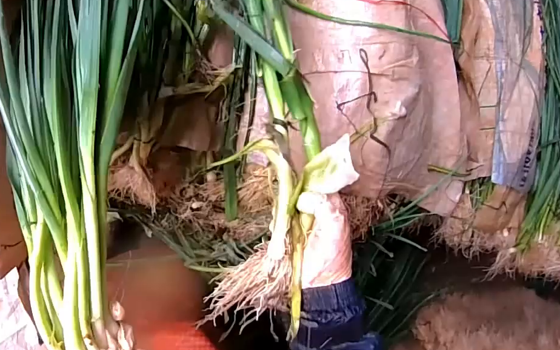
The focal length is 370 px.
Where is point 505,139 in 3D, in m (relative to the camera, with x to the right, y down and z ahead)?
(0.475, -0.075, 0.664)

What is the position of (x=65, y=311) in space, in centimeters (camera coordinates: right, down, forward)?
(-16.6, 11.0, 24.6)

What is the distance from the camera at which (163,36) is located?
0.451m

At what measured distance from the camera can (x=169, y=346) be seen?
50.7cm

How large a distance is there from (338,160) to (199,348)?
36.0cm

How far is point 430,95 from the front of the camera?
523mm

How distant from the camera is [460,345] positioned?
1.266m

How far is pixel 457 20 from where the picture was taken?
1.926 feet

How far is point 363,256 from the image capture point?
82.9 centimetres

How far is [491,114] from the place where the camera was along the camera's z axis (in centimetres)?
68.4

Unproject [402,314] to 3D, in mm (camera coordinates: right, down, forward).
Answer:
(423, 442, 1123)

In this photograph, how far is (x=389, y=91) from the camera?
0.452m

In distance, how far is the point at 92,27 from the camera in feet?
0.987

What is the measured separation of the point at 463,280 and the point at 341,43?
1.560 m
